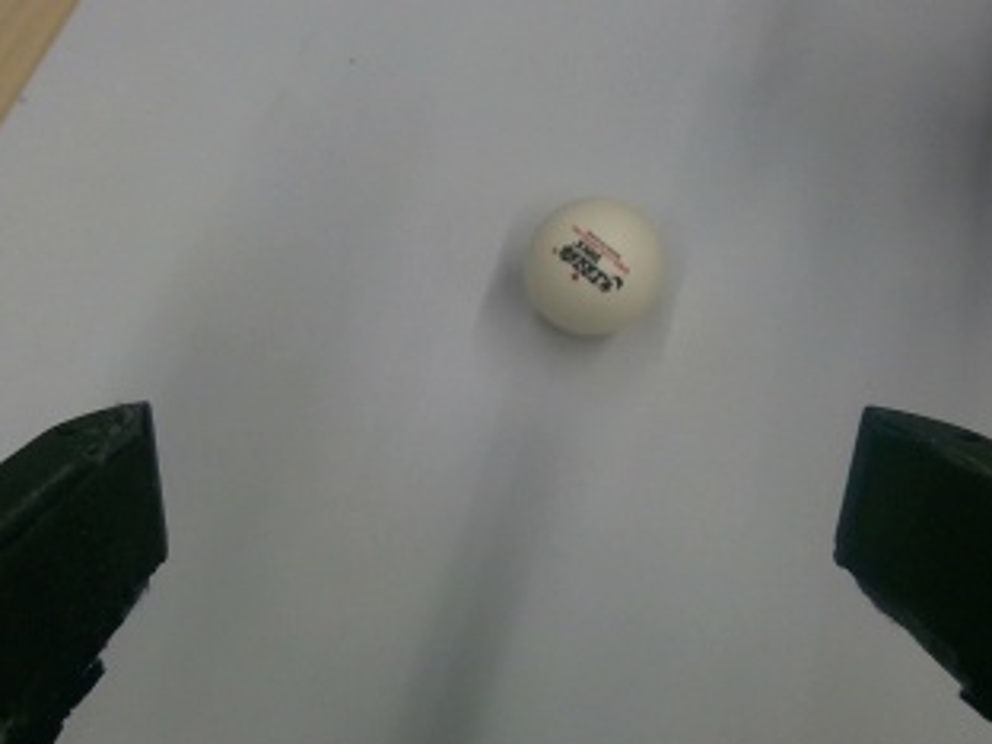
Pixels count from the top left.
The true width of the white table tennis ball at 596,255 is 3.8 centimeters.
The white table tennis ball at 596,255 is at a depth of 18.9 centimeters.
